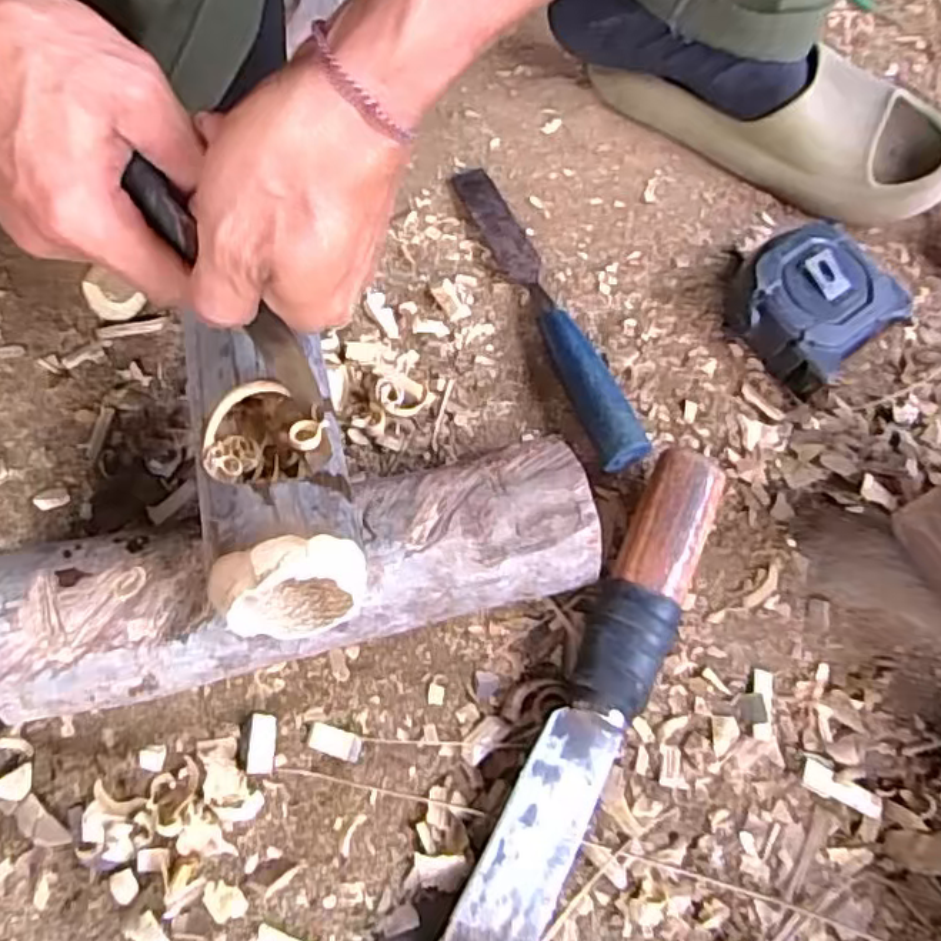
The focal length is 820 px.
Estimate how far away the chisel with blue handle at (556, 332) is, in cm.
47.5
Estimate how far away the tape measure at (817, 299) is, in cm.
46.8
